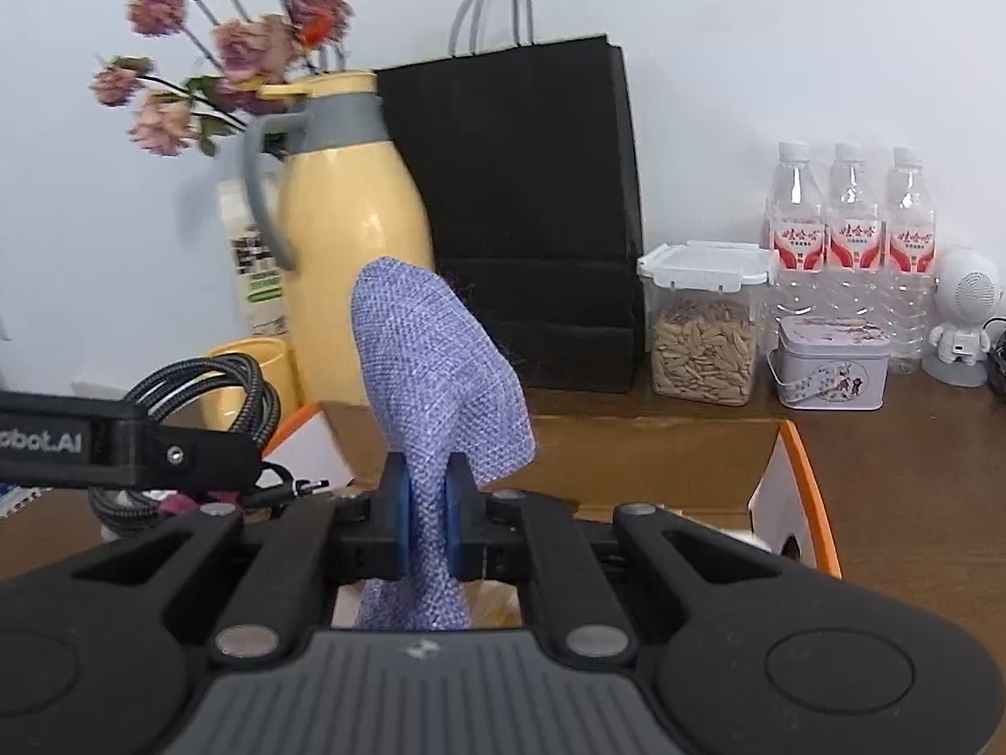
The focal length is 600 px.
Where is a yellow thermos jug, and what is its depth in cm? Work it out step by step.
Position in the image: (350, 208)
Edge pixels: (274, 256), (425, 213)
Span in the image = √((425 - 274)² + (256 - 213)²) = 157 px
True span ≈ 13.3 cm
Distance from the camera = focal length · true span / span in the image = 600 · 13.3 / 157 = 50.8 cm
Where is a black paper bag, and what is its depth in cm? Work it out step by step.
Position in the image: (515, 143)
Edge pixels: (498, 51), (541, 386)
Span in the image = √((541 - 498)² + (386 - 51)²) = 338 px
True span ≈ 32.6 cm
Distance from the camera = focal length · true span / span in the image = 600 · 32.6 / 338 = 57.9 cm
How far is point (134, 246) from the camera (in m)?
0.98
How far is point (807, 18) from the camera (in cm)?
44.7
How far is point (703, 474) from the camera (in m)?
0.34
